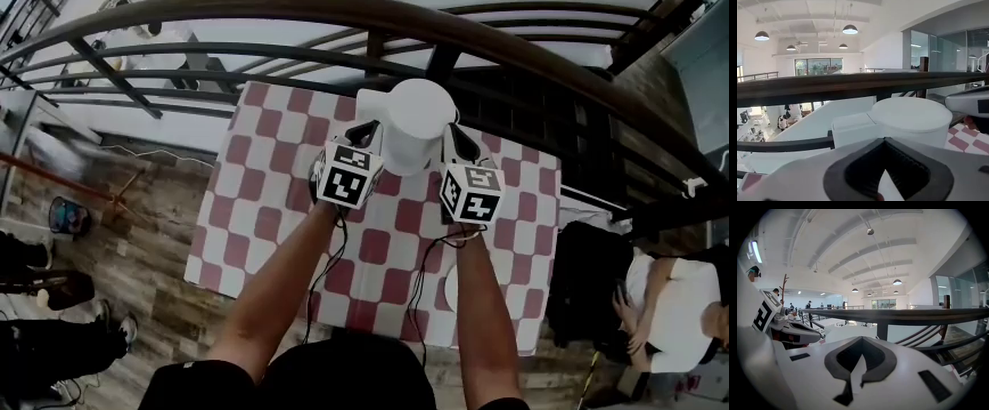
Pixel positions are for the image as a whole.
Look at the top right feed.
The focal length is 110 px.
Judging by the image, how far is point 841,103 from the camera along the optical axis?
6.359 ft

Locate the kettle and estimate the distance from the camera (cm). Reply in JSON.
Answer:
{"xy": [911, 122], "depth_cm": 13.4}

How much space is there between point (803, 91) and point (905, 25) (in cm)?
307.0

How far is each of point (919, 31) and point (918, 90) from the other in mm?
3909

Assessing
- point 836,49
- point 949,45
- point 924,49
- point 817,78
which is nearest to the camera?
point 817,78

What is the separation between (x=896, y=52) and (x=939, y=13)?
1959 mm

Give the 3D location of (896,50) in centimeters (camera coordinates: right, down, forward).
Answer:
(109.6, -167.6, 320.6)

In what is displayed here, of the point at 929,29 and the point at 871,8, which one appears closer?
the point at 929,29

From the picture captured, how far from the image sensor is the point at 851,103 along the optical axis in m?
1.967

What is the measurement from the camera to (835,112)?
1964 millimetres

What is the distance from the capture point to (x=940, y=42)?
3.131 meters

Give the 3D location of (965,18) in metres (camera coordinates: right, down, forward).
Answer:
(2.990, -2.397, 1.701)

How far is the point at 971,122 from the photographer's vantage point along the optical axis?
4.97 inches

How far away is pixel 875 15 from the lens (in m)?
3.673

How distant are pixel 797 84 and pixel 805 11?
213.52 inches

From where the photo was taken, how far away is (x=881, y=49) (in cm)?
411.7

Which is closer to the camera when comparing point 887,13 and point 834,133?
point 834,133

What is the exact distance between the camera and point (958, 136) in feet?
1.238
